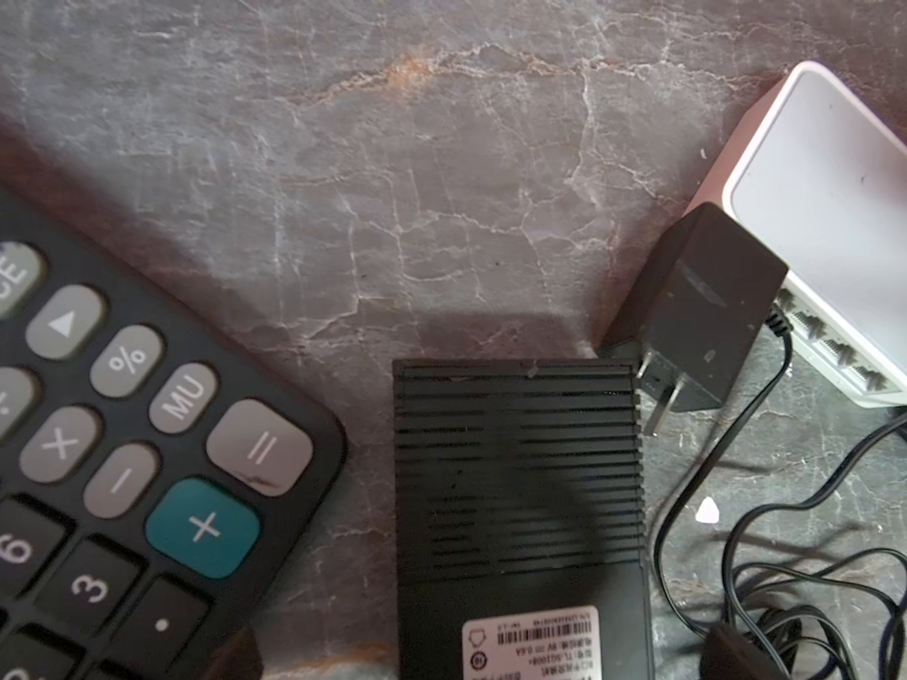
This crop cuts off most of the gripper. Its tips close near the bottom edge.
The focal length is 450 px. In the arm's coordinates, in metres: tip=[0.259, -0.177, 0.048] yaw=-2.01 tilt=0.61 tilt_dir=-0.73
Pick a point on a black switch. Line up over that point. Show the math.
Black switch: pixel (523, 553)
Spot straight below the gripper: (462, 627)
Gap right in the image ≈ 0.015 m
Gap up in the image ≈ 0.015 m
Image right, in the arm's axes = (cos(yaw), sin(yaw)) = (cos(-2.01), sin(-2.01)) = (-0.425, -0.905)
Image up, in the arm's axes = (-sin(yaw), cos(yaw)) = (0.905, -0.425)
Move = gap right × image right + gap up × image up = 0.015 × (-0.425, -0.905) + 0.015 × (0.905, -0.425) = (0.007, -0.020) m
New position = tip + move = (0.259, -0.177) + (0.007, -0.020) = (0.266, -0.197) m
Length of the move = √(0.007² + (-0.020)²) = 0.021 m
Lined up before moving (within 0.02 m)? 0.021 ≥ 0.02, so no
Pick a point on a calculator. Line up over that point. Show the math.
Calculator: pixel (19, 484)
Spot straight below the gripper: (462, 627)
Gap right in the image ≈ -0.098 m
Gap up in the image ≈ 0.033 m
Image right, in the arm's axes = (cos(yaw), sin(yaw)) = (cos(-2.01), sin(-2.01)) = (-0.425, -0.905)
Image up, in the arm's axes = (-sin(yaw), cos(yaw)) = (0.905, -0.425)
Move = gap right × image right + gap up × image up = -0.098 × (-0.425, -0.905) + 0.033 × (0.905, -0.425) = (0.072, 0.075) m
New position = tip + move = (0.259, -0.177) + (0.072, 0.075) = (0.331, -0.102) m
Length of the move = √(0.072² + 0.075²) = 0.104 m
Lined up before moving (within 0.02 m)? 0.104 ≥ 0.02, so no
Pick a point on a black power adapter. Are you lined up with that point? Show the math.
Black power adapter: pixel (703, 311)
Spot straight below the gripper: (462, 627)
Gap right in the image ≈ 0.070 m
Gap up in the image ≈ 0.076 m
Image right, in the arm's axes = (cos(yaw), sin(yaw)) = (cos(-2.01), sin(-2.01)) = (-0.425, -0.905)
Image up, in the arm's axes = (-sin(yaw), cos(yaw)) = (0.905, -0.425)
Move = gap right × image right + gap up × image up = 0.070 × (-0.425, -0.905) + 0.076 × (0.905, -0.425) = (0.039, -0.096) m
New position = tip + move = (0.259, -0.177) + (0.039, -0.096) = (0.298, -0.273) m
Length of the move = √(0.039² + (-0.096)²) = 0.104 m
Lined up (within 0.02 m)? 0.104 ≥ 0.02, so no
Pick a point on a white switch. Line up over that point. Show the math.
White switch: pixel (869, 235)
Spot straight below the gripper: (462, 627)
Gap right in the image ≈ 0.138 m
Gap up in the image ≈ 0.106 m
Image right, in the arm's axes = (cos(yaw), sin(yaw)) = (cos(-2.01), sin(-2.01)) = (-0.425, -0.905)
Image up, in the arm's axes = (-sin(yaw), cos(yaw)) = (0.905, -0.425)
Move = gap right × image right + gap up × image up = 0.138 × (-0.425, -0.905) + 0.106 × (0.905, -0.425) = (0.037, -0.170) m
New position = tip + move = (0.259, -0.177) + (0.037, -0.170) = (0.296, -0.347) m
Length of the move = √(0.037² + (-0.170)²) = 0.174 m
Lined up before moving (within 0.02 m)? 0.174 ≥ 0.02, so no
